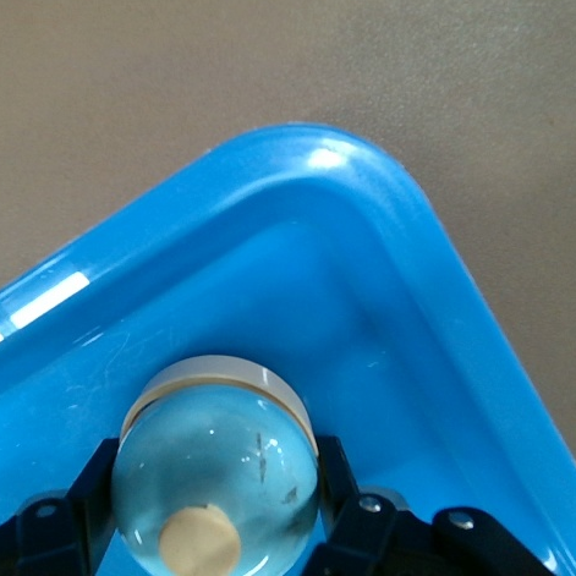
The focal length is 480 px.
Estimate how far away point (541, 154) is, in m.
0.14
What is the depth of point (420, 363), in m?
0.14
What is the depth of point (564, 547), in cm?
12.5
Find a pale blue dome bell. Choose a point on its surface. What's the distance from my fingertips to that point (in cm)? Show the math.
Where the fingertips would meet: pixel (219, 456), depth ~ 16.4 cm
Pale blue dome bell: pixel (217, 467), depth ~ 11.7 cm
Ahead = object depth - fingertip depth = 11.7 - 16.4 = -4.7 cm
Right of the fingertips ~ 0.2 cm
Down from the fingertips ~ -1.4 cm
Straight-line distance = sqrt(ahead**2 + right**2 + down**2) = sqrt((-4.7)**2 + 0.2**2 + (-1.4)**2) = 4.9 cm
